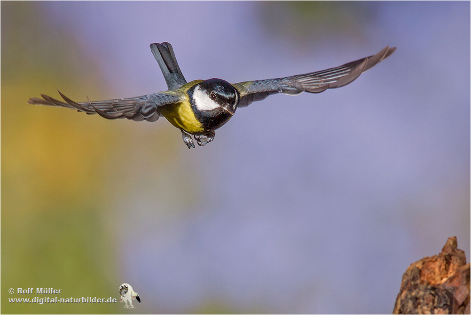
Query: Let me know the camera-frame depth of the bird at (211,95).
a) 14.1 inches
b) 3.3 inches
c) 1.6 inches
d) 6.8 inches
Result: a
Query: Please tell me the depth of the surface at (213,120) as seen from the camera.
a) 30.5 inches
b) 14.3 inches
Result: b
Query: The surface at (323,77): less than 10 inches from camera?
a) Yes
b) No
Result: b
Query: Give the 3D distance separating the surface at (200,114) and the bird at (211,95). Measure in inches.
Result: 0.5 inches
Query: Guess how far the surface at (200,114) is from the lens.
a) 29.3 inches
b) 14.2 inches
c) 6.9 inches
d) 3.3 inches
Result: b
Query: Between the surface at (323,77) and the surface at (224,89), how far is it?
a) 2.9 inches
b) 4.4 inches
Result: a
